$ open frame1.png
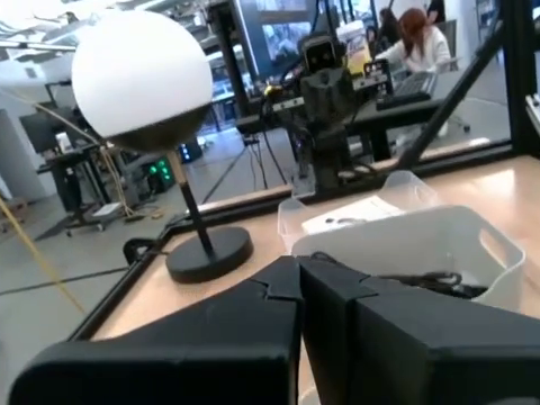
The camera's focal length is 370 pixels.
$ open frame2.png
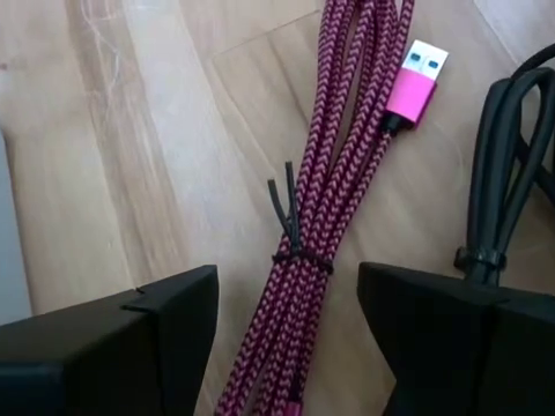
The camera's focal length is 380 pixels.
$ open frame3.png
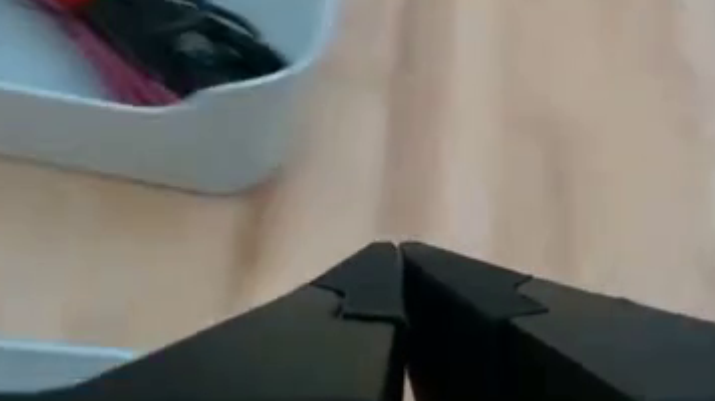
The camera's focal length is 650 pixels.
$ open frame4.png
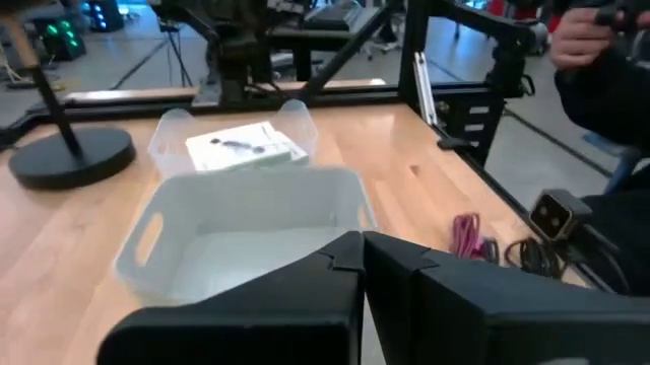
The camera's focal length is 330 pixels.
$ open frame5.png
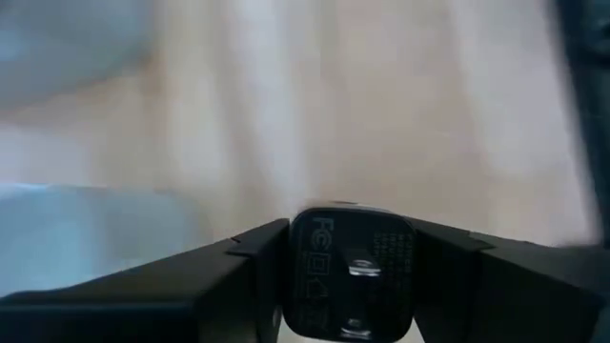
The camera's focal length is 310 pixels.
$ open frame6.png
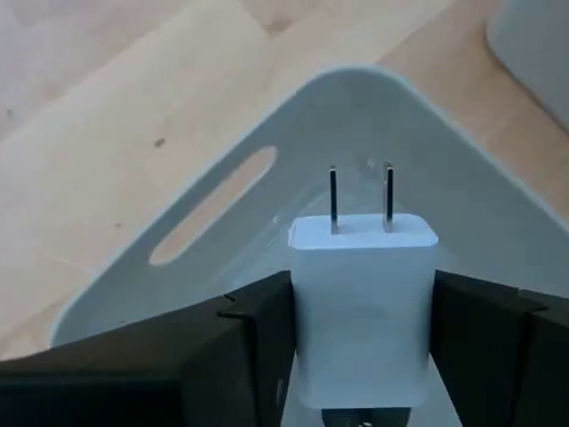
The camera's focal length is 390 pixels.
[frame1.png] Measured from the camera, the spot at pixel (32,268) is 3516 millimeters away.
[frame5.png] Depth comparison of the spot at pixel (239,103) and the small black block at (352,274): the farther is the spot at pixel (239,103).
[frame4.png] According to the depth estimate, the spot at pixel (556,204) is 350 millimeters from the camera.
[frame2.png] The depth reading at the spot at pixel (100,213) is 129 millimeters.
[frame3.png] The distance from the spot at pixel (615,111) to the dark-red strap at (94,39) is 232 millimeters.
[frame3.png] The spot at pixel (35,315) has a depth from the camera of 213 millimeters.
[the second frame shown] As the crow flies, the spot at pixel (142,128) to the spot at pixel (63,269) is 58 millimeters.
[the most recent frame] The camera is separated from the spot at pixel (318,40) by 211 millimeters.
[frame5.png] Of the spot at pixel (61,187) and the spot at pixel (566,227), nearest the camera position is the spot at pixel (566,227).
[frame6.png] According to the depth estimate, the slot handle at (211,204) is 201 millimeters from the camera.
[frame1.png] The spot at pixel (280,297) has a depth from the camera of 70 millimeters.
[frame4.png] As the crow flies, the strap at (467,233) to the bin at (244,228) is 256 millimeters.
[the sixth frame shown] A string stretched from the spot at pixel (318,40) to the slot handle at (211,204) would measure 107 millimeters.
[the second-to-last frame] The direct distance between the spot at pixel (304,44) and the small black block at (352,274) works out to 142 millimeters.
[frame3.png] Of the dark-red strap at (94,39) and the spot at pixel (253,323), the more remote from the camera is the dark-red strap at (94,39).
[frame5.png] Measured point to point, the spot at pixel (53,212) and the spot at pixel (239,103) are 145 millimeters apart.
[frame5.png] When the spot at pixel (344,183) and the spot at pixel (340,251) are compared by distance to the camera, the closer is the spot at pixel (340,251).
